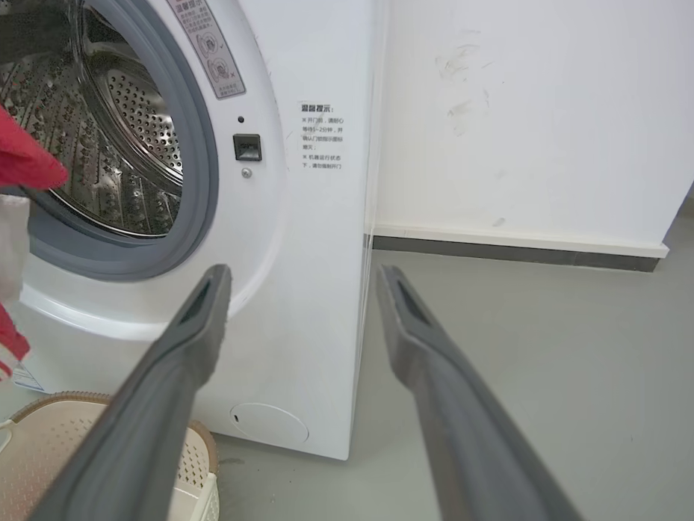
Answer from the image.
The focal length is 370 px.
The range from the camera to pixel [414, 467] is 0.57m.
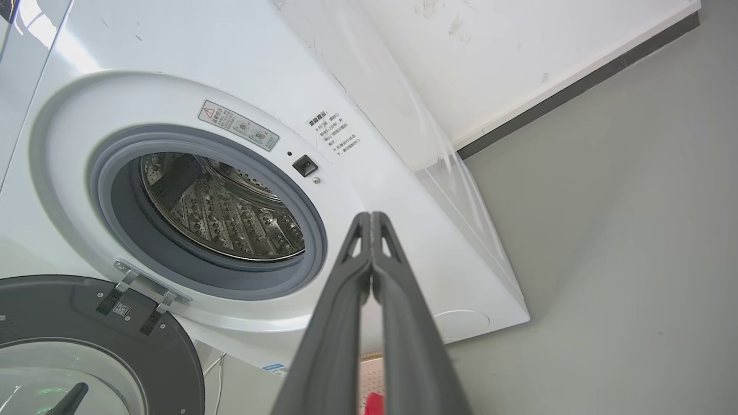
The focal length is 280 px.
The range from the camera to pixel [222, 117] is 0.30m.
